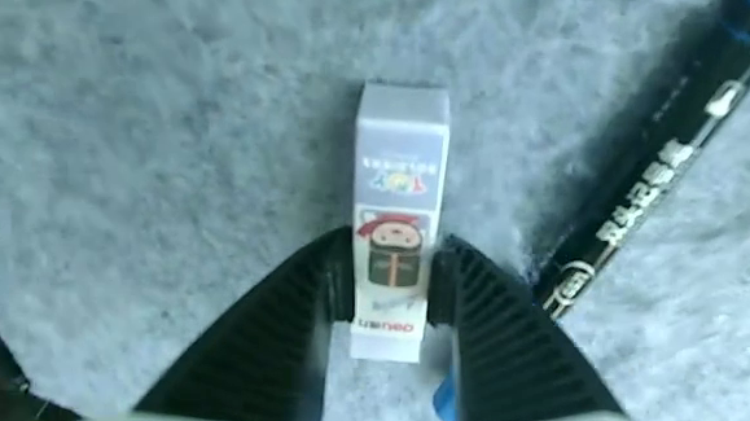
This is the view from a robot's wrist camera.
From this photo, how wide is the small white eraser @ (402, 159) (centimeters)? 1.6 cm
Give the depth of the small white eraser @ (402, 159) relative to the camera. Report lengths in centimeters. 9.8 cm
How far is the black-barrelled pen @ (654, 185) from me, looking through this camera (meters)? 0.106 m
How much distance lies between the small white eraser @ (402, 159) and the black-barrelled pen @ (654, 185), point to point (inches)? 1.8 in
